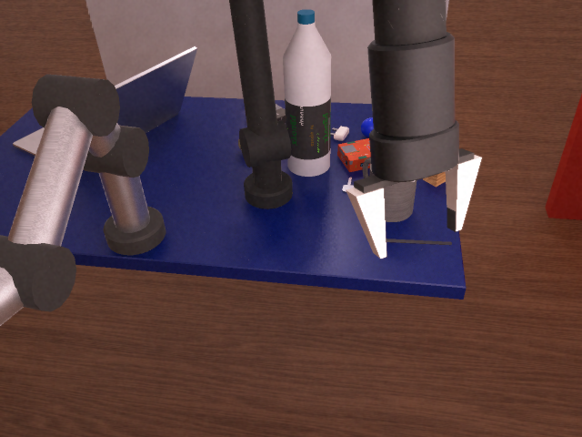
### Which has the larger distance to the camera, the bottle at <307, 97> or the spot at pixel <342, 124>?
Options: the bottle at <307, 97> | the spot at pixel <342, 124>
the spot at pixel <342, 124>

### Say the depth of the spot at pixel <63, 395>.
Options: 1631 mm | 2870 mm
1631 mm

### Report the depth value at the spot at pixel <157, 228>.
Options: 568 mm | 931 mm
931 mm

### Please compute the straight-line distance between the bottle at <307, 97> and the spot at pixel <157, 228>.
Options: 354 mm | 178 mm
354 mm

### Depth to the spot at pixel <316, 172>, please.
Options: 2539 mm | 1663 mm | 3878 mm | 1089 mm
1089 mm

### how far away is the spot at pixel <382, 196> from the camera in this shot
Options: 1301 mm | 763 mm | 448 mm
448 mm

